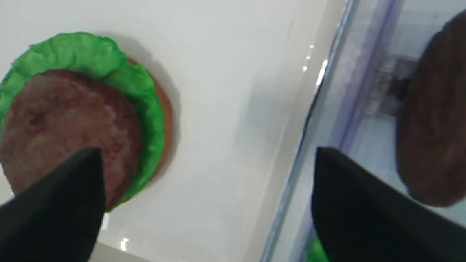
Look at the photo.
Q1. For alignment with the patty seen at x=65, y=112, is a left correction of the hand required?
A1. yes

Q2. How far forward until the jaws are level with the patty seen at x=65, y=112?
A2. 10.7 cm

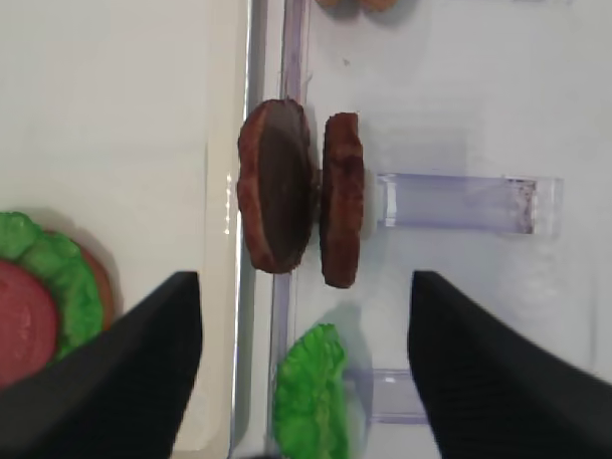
Q3. How far forward until the jaws are level with the lettuce leaf seen at x=309, y=423?
A3. 12.8 cm

